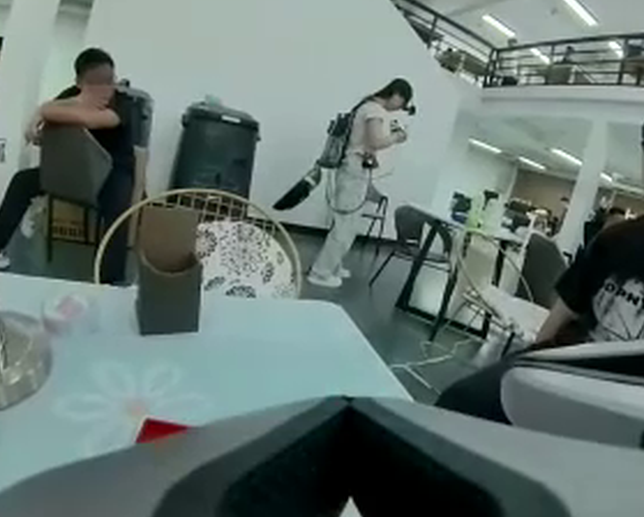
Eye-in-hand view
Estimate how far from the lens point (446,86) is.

3.35 m.

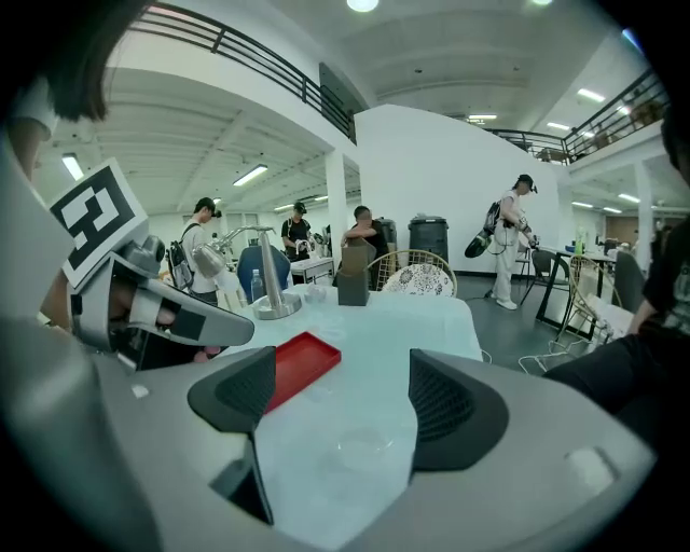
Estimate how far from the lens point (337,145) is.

2.34 m.

